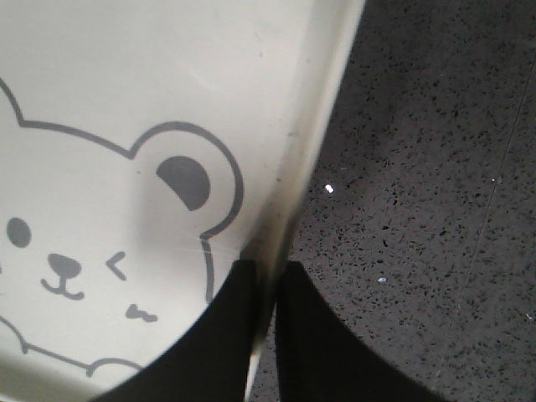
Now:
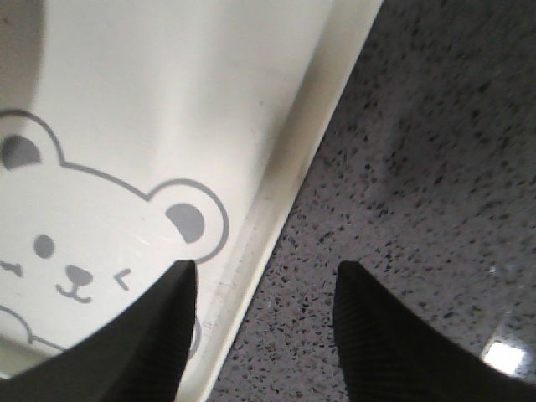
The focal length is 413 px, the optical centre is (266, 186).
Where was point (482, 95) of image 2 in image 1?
[438, 86]
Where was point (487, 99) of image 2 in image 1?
[441, 88]
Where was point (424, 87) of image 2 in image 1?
[401, 84]
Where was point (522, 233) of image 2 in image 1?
[481, 172]
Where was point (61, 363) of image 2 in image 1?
on the gripper
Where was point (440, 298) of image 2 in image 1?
[433, 223]
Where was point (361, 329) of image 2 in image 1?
on the gripper
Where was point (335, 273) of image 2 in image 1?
on the gripper
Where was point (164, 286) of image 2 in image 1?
on the gripper
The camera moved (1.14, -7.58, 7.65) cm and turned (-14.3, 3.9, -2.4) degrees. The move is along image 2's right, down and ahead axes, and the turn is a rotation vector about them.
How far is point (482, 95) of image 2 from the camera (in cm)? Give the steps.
Same point in image 1: (438, 86)
Lens distortion: small
Without the rotation = (438, 86) rotated by (14.3, -3.9, 2.4) degrees = (427, -21)
Disparity in y = -21 − 95 = -116 px
Pixels from centre = -21 − 186 = -207 px
Depth = (focal length × move down − pixels from centre × move ahead) ÷ disparity = (413 × (-7.58) − (-207) × 7.65) ÷ (-116) = (-3130.54 − (-1583.55)) ÷ (-116) = -1546.99 ÷ (-116) = 13.3 cm
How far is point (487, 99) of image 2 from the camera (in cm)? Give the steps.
Same point in image 1: (441, 88)
Lens distortion: small
Without the rotation = (441, 88) rotated by (14.3, -3.9, 2.4) degrees = (430, -18)
Disparity in y = -18 − 99 = -117 px
Pixels from centre = -18 − 186 = -204 px
Depth = (focal length × move down − pixels from centre × move ahead) ÷ disparity = (413 × (-7.58) − (-204) × 7.65) ÷ (-117) = (-3130.54 − (-1560.6)) ÷ (-117) = -1569.94 ÷ (-117) = 13.4 cm
